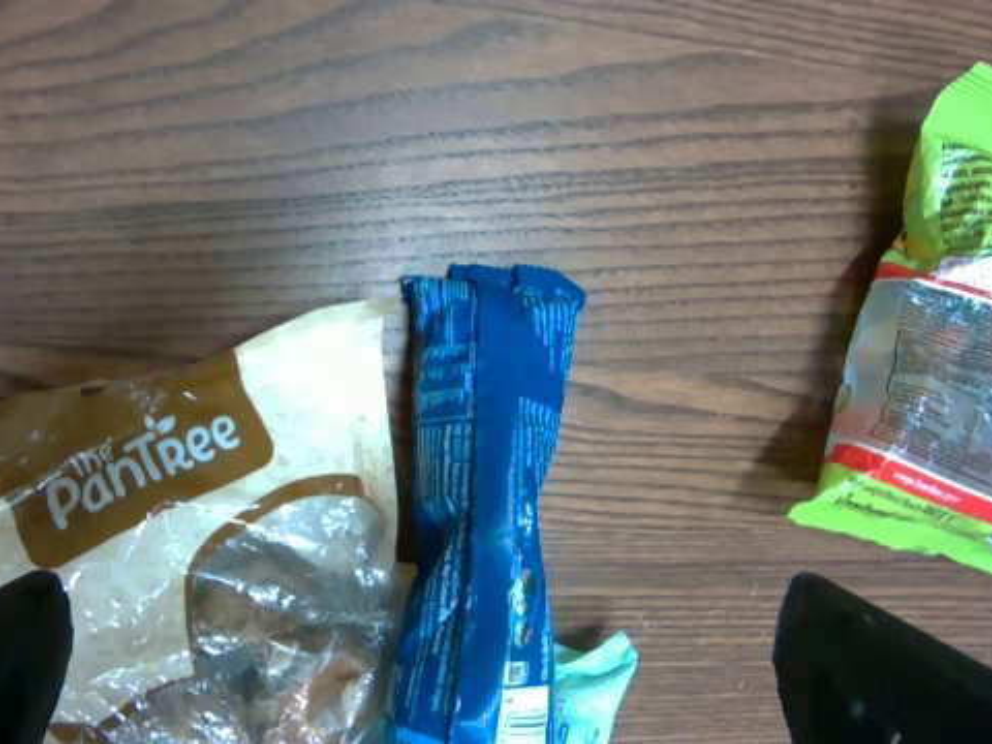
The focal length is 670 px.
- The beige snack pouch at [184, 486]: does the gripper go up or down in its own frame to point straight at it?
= down
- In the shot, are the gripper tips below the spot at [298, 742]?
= no
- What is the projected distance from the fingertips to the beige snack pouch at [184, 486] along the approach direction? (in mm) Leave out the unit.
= 82
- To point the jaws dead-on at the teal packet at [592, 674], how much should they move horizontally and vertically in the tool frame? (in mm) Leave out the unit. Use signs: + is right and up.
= [63, -126]
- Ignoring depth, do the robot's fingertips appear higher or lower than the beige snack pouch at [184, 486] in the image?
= lower
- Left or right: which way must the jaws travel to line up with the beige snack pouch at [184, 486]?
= left
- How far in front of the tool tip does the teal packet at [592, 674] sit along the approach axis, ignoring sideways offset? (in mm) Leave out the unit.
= 94
